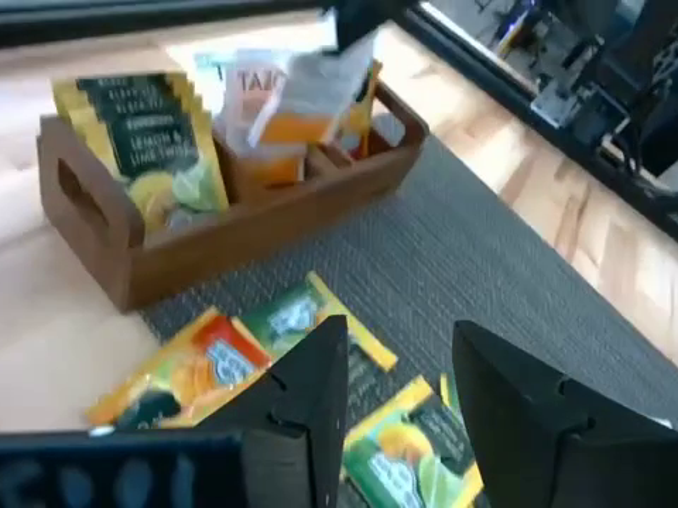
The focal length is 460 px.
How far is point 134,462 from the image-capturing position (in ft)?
0.121

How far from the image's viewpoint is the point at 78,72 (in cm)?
32.6

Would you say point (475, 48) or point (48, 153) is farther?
point (475, 48)

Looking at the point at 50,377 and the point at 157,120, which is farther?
the point at 157,120

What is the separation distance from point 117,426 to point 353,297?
0.151 meters

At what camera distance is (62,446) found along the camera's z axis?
0.037 m

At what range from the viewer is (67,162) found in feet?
0.733

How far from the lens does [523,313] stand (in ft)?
1.168

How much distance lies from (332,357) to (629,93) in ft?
2.067

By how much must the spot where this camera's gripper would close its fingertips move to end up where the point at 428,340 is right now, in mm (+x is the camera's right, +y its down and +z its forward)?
(43, 37, 189)

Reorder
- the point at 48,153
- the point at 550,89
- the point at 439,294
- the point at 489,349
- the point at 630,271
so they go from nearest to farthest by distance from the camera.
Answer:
the point at 489,349 → the point at 48,153 → the point at 439,294 → the point at 630,271 → the point at 550,89

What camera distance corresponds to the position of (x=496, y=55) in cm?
70.4

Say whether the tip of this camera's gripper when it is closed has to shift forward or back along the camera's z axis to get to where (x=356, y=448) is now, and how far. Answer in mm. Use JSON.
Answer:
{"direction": "forward", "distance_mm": 121}

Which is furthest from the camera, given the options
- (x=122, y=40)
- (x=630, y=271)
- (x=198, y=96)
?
(x=630, y=271)

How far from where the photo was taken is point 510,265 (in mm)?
390

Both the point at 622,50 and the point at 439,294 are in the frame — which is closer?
the point at 439,294

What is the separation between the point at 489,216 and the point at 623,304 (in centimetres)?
16.1

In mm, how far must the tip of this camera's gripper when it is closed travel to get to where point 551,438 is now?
49

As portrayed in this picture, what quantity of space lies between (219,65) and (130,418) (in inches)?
7.92

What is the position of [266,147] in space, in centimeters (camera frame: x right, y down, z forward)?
(-4.4, -6.5, 28.4)

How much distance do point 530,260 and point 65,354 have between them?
35.9 cm

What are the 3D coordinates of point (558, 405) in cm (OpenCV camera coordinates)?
(3.2, 2.2, 6.4)

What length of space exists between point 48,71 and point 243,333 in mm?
229

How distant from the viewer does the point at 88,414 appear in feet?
0.641

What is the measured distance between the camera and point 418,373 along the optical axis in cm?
27.7

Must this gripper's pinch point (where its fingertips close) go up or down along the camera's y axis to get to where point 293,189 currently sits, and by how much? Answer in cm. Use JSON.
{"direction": "up", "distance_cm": 5.7}

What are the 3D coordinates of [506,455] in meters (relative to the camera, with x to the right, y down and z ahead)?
(0.029, 0.034, 0.076)
